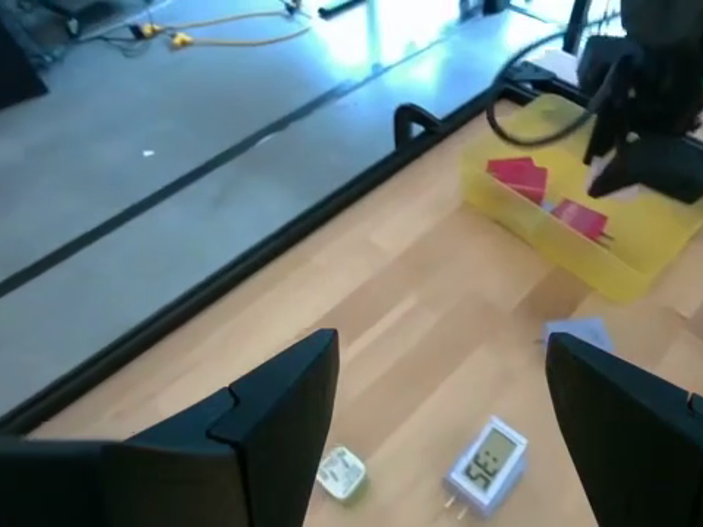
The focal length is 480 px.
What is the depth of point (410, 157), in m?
0.64
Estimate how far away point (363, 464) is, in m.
0.41
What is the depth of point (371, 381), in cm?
45.8
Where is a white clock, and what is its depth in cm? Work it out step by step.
Location: (485, 475)
Opposite edges: (466, 450), (513, 485)
Apparent size = √((513 - 466)² + (485 - 450)²) = 59 px
Real size ≈ 4.5 cm
Depth = focal length · real size / apparent size = 480 · 4.5 / 59 = 36.6 cm
